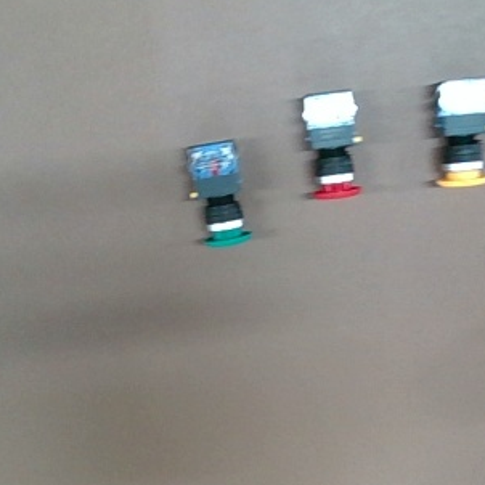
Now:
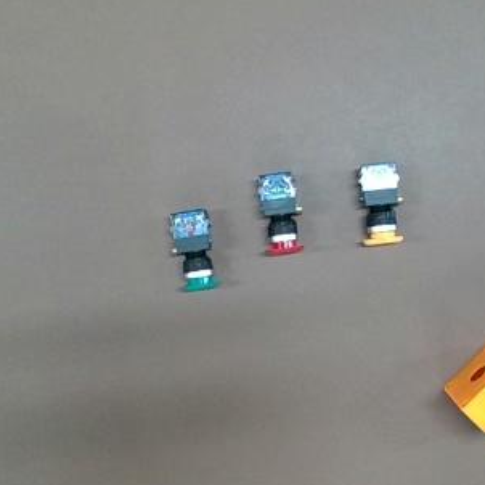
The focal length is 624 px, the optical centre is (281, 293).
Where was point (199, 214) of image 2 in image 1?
[226, 147]
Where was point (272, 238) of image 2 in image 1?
[320, 178]
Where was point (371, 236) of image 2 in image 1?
[448, 176]
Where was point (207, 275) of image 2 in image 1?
[237, 227]
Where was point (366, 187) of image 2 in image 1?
[447, 110]
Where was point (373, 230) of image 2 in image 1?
[451, 168]
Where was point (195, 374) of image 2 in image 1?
[219, 344]
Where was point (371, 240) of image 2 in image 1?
[448, 180]
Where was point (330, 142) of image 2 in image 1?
[397, 46]
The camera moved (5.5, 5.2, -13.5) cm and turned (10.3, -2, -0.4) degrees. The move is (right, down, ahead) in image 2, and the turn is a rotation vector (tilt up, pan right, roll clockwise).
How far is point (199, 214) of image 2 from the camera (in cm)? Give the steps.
Match in image 1: (226, 147)
Lens distortion: small
Without the rotation = (226, 147) rotated by (-10.3, 2, 0.4) degrees = (250, 262)
Shift in x = 250 − 199 = 51 px
Pixels from centre = 250 − 281 = -31 px
Depth = (focal length × move right − pixels from centre × move ahead) / shift = (624 × 5.5 − (-31) × (-13.5)) / 51 = (3432 − 418.5) / 51 = 3013.5 / 51 = 59.1 cm
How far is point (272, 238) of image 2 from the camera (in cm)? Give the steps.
Match in image 1: (320, 178)
Lens distortion: small
Without the rotation = (320, 178) rotated by (-10.3, 2, 0.4) degrees = (342, 292)
Shift in x = 342 − 272 = 70 px
Pixels from centre = 342 − 281 = 61 px
Depth = (focal length × move right − pixels from centre × move ahead) / shift = (624 × 5.5 − 61 × (-13.5)) / 70 = (3432 − (-823.5)) / 70 = 4255.5 / 70 = 60.8 cm
